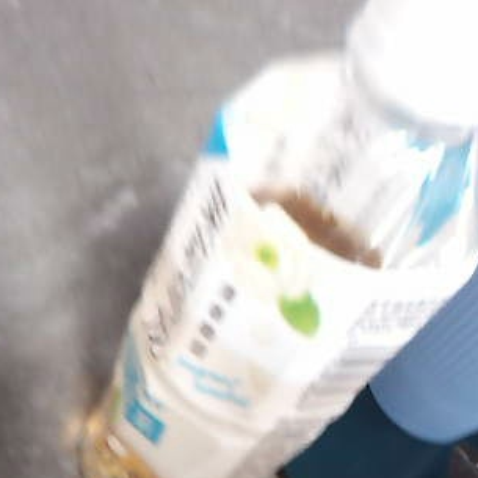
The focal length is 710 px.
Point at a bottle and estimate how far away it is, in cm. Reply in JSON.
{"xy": [336, 213], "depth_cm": 13.8}
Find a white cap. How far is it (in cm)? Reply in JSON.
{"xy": [456, 24], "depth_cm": 11.0}
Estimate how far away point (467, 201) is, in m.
0.136
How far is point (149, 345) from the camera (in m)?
0.185
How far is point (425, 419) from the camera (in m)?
0.304
